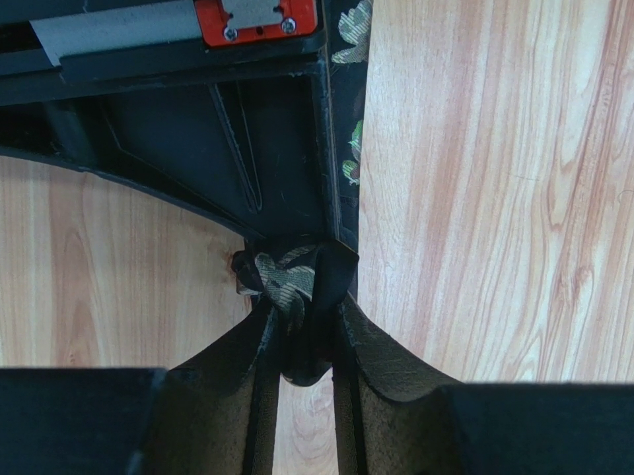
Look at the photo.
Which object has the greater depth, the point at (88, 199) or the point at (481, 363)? point at (481, 363)
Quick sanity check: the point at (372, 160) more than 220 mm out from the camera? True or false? false
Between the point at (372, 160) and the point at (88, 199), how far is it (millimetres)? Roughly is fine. 107
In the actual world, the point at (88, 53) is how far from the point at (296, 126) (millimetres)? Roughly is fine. 49
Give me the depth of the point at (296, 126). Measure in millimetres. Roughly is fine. 110
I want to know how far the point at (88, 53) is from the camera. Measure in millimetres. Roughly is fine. 77
